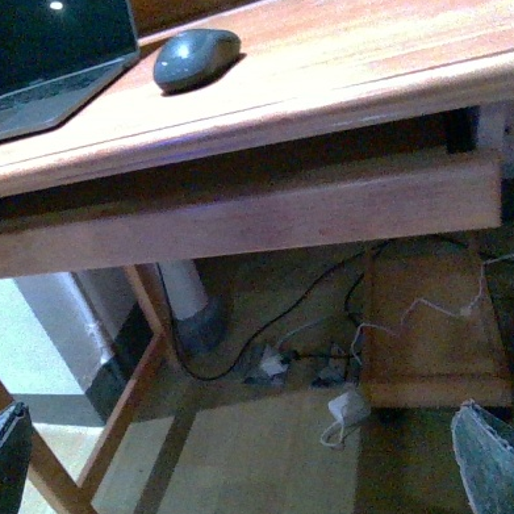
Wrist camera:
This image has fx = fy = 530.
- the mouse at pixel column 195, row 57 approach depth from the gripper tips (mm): 374
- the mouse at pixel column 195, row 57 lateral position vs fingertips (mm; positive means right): -11
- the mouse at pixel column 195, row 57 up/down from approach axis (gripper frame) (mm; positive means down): -34
